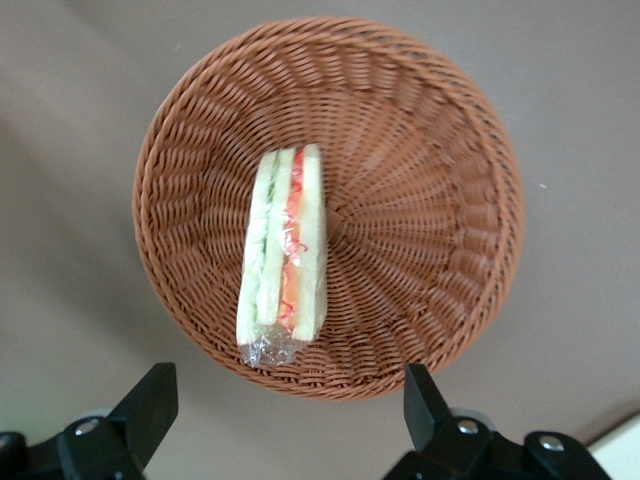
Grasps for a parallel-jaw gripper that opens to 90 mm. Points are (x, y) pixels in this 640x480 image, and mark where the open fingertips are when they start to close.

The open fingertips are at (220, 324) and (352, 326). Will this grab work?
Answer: Yes

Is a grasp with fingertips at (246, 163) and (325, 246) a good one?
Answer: No

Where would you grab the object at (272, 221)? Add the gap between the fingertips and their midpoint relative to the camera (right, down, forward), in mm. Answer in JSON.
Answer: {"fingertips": [[231, 297], [332, 290]], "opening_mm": 68, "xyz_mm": [-27, 32, 254]}

